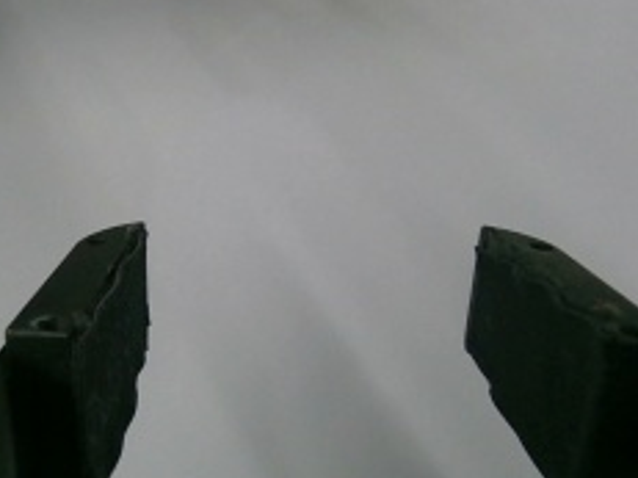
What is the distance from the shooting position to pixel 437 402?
0.176m

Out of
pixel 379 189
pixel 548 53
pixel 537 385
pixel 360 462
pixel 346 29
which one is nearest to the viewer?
pixel 537 385

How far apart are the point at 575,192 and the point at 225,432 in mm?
140

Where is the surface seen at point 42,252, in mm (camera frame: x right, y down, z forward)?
(-104, 5, 216)

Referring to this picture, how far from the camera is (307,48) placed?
266mm

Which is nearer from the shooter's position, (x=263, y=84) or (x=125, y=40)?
(x=263, y=84)

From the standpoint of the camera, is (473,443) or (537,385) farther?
(473,443)

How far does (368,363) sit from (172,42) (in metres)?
0.182

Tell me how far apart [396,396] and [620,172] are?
112 mm

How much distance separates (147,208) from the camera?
224 millimetres

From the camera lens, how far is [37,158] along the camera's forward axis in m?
0.244

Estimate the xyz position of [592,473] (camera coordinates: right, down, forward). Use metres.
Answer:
(0.032, 0.028, 0.076)

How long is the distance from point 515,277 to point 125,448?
132mm

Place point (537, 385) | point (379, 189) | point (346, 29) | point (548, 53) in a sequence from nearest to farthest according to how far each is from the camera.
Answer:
point (537, 385), point (379, 189), point (548, 53), point (346, 29)

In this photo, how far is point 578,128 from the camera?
229 mm

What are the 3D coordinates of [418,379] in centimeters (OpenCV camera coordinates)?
(2.8, 4.1, 18.1)

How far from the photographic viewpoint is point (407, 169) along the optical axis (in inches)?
8.83

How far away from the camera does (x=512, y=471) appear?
6.51 inches

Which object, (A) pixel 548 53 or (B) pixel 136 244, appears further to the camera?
(A) pixel 548 53

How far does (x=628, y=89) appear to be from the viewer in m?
0.238

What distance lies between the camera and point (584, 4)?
0.267 metres

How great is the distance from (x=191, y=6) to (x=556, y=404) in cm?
26.9

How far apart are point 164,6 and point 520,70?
0.173 meters
